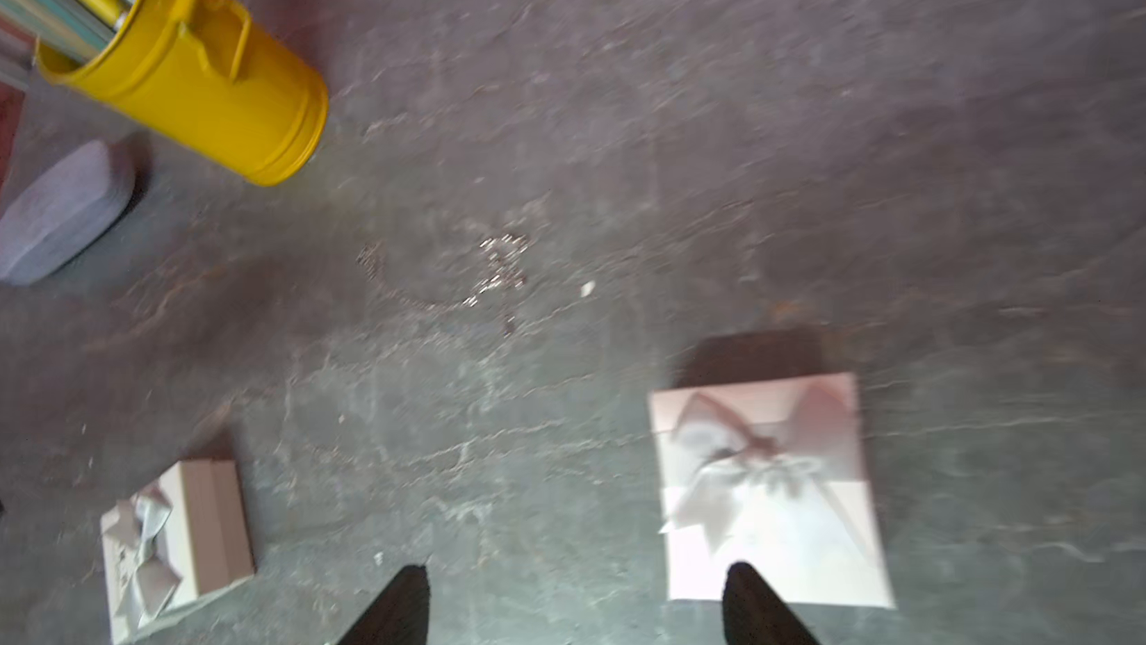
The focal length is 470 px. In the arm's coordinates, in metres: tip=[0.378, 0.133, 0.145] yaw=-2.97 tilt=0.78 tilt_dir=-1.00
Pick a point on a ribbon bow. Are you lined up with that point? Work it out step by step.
Ribbon bow: at (142, 513)
Going straight down, the gripper lands at: (660, 528)
Error right in the image ≈ -0.298 m
Error up in the image ≈ -0.007 m (as if seen from straight overhead; perspective puts the point's pixel above the landing spot)
Image right, in the arm's axes = (cos(yaw), sin(yaw)) = (cos(-2.97), sin(-2.97)) = (-0.985, -0.171)
Image up, in the arm's axes = (-sin(yaw), cos(yaw)) = (0.171, -0.985)
Move = error right * image right + error up * image up = -0.298 * (-0.985, -0.171) + (-0.007) * (0.171, -0.985) = (0.292, 0.058) m
Target = tip + move = (0.378, 0.133) + (0.292, 0.058) = (0.670, 0.191) m
Distance to move = sqrt(0.292^2 + 0.058^2) = 0.298 m
Lined up (within 0.02 m)? 0.298 >= 0.02, so no
